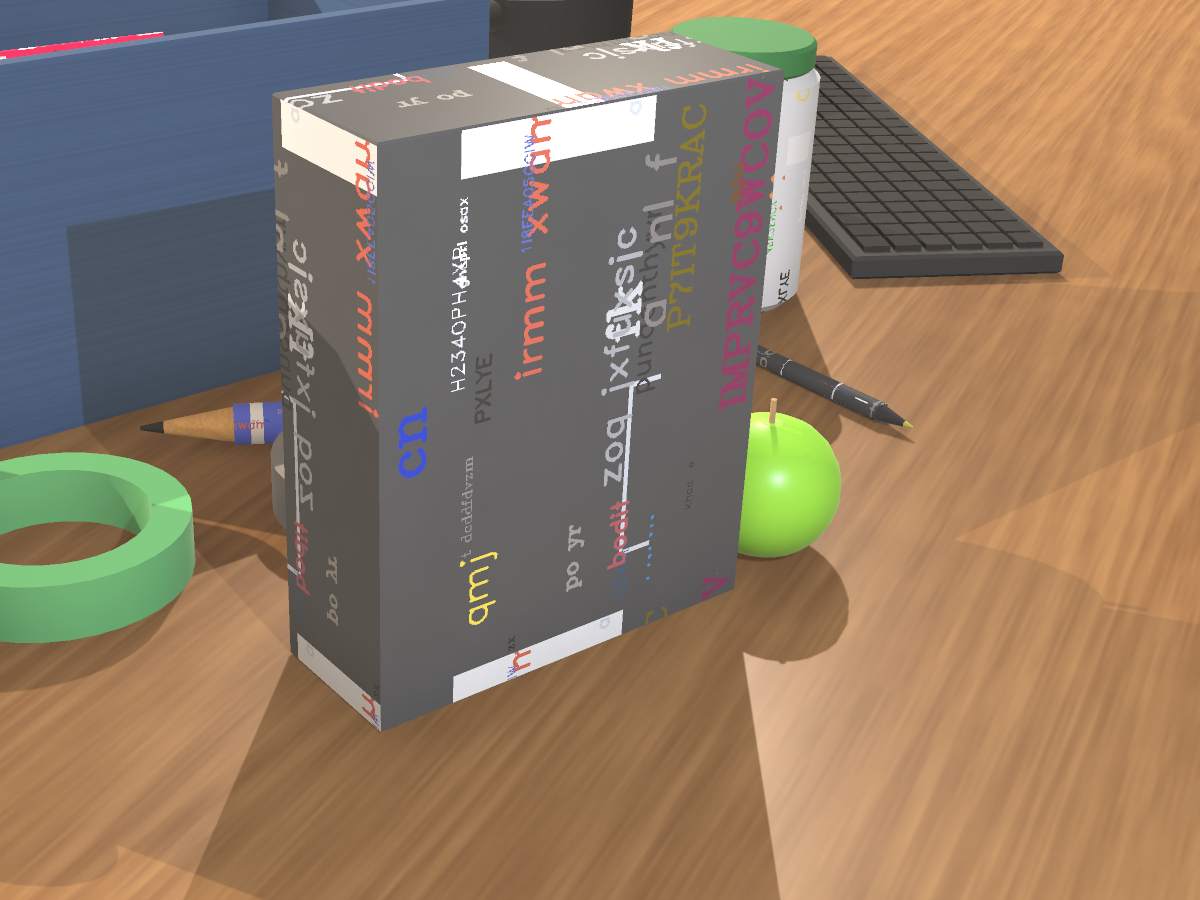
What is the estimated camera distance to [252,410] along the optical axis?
803 millimetres

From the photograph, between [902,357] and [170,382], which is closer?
[170,382]

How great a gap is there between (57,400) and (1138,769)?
0.486 metres

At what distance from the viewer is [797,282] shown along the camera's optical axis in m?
0.993

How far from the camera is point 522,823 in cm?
58.5

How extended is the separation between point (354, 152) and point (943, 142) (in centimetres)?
81.8

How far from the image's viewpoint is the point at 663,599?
694 mm

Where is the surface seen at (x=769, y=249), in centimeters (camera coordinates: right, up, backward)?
(9.0, 10.7, -95.8)

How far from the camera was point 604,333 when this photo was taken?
2.028 ft

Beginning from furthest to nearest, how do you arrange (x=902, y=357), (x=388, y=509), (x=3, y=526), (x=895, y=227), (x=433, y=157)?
(x=895, y=227) > (x=902, y=357) > (x=3, y=526) > (x=388, y=509) > (x=433, y=157)

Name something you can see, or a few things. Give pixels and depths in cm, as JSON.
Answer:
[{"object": "keyboard", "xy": [905, 197], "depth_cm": 112.1}, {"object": "pen", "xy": [828, 388], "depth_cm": 88.0}]

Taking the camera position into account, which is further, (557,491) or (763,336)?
(763,336)

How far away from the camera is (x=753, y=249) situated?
65.0cm

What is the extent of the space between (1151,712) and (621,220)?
0.875 ft

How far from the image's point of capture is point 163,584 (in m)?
0.685

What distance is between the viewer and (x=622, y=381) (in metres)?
0.633

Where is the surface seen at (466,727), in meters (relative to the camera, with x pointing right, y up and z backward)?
(-0.047, -0.097, -0.630)

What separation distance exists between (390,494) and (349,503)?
2.1 centimetres
